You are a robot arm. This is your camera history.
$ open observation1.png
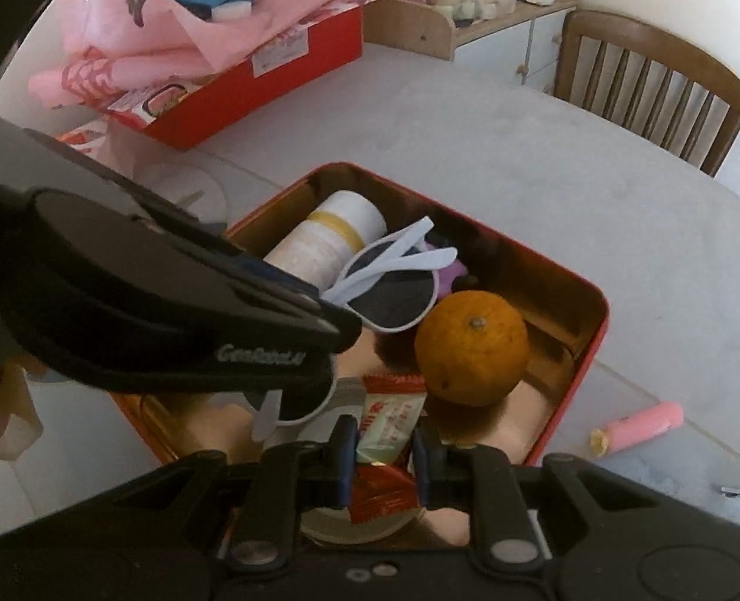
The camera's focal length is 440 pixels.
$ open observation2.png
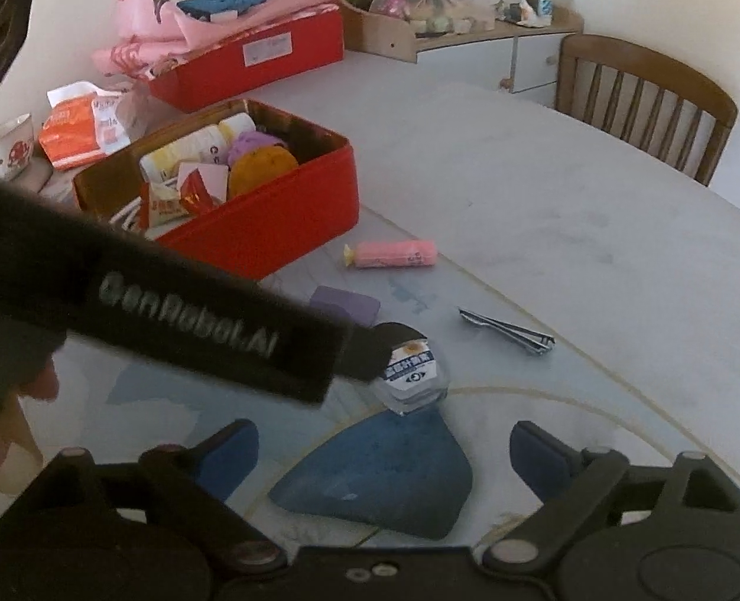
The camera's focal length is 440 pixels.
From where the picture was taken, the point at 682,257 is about 28 centimetres away.
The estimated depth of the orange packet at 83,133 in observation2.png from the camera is 44 centimetres.
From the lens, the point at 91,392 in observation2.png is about 23 centimetres away.
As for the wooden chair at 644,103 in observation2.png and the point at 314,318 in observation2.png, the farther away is the wooden chair at 644,103 in observation2.png.
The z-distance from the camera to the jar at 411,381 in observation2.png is 21 centimetres.
